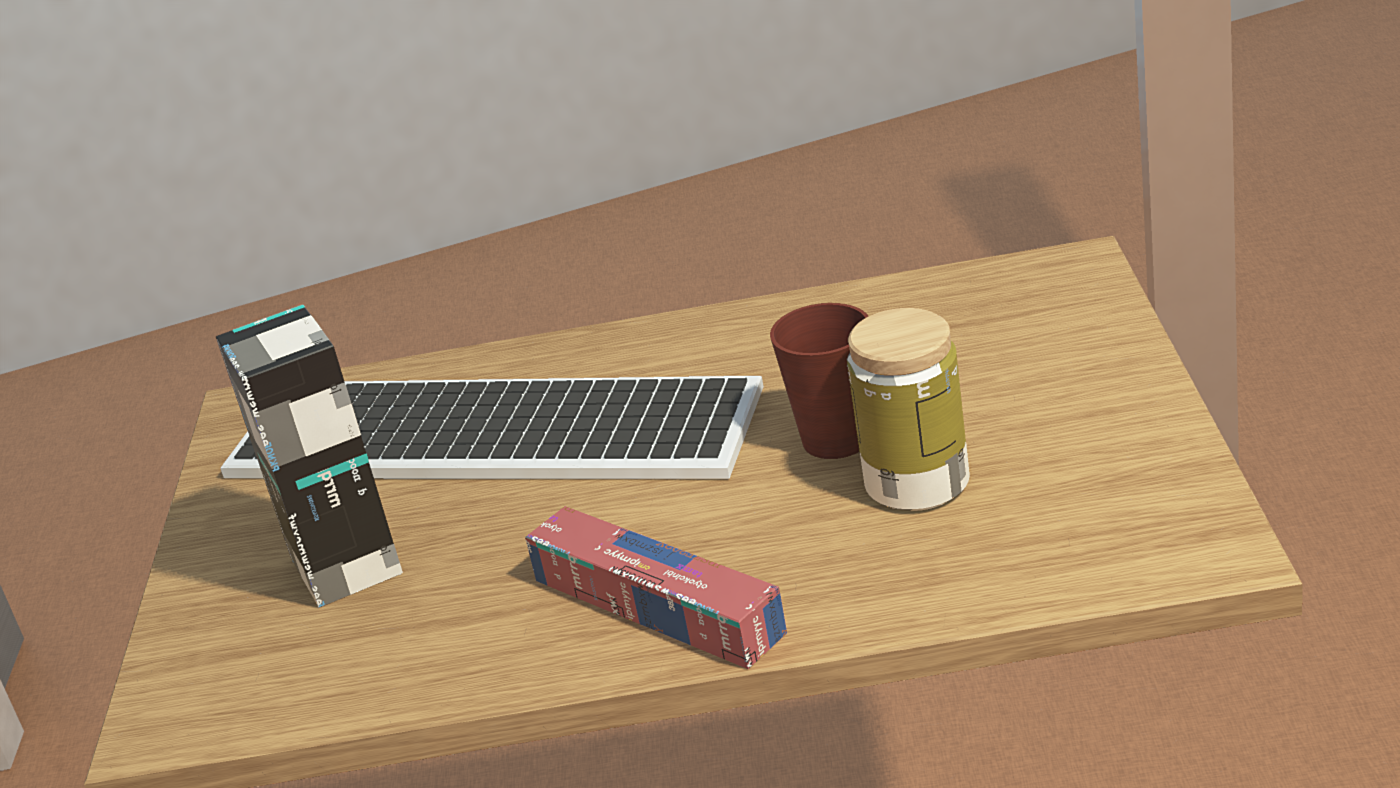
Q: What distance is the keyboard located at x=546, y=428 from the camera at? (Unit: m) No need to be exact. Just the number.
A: 1.6
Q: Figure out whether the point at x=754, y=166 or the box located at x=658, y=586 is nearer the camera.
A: box located at x=658, y=586
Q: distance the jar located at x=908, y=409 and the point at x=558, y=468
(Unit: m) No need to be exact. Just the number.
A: 0.3
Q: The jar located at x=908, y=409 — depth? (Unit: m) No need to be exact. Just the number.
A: 1.4
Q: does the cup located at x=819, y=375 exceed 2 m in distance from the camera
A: No.
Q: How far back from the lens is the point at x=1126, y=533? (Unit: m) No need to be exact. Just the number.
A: 1.3
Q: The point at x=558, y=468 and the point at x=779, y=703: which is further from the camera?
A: point at x=779, y=703
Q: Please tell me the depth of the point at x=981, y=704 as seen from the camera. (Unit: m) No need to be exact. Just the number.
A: 2.6
